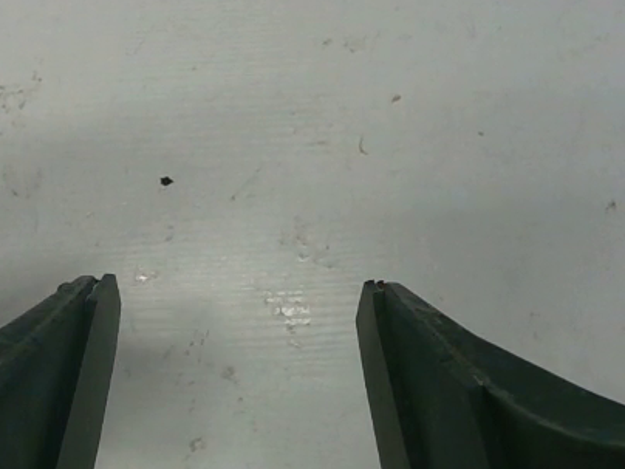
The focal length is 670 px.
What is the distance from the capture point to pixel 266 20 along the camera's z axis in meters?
0.34

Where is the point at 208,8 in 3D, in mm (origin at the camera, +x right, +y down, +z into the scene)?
(-56, -120, 349)

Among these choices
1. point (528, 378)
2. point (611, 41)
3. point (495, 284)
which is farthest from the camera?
point (611, 41)

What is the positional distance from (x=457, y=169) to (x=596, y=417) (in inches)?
9.76

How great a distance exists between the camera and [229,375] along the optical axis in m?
0.30

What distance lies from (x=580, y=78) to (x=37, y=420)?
0.970 ft

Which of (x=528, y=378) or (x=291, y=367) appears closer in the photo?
(x=528, y=378)

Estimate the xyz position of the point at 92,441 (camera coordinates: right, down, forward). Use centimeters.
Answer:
(-4.3, 4.1, 12.9)

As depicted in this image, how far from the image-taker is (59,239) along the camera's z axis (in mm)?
327

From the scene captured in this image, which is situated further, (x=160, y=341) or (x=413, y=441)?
(x=160, y=341)

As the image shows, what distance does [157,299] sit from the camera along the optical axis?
0.32 meters

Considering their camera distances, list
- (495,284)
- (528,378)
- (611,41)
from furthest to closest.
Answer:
1. (611,41)
2. (495,284)
3. (528,378)

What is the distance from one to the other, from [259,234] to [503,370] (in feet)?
0.76

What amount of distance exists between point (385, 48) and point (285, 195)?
8.9 centimetres

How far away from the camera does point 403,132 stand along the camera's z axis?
32.2 centimetres

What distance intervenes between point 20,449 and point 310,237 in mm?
233

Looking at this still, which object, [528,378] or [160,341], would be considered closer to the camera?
[528,378]

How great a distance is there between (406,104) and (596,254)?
10.7 cm

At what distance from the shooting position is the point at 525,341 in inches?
11.64

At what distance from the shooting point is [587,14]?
32.7cm

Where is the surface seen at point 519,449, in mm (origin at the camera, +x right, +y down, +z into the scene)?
(20, 21, 69)

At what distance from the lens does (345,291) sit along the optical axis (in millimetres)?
308

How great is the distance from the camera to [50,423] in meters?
0.10
